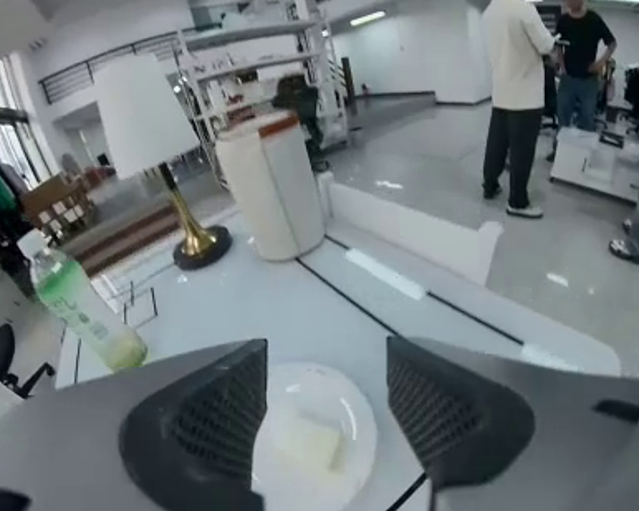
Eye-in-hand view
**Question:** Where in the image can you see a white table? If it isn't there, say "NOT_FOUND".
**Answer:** (204, 305)

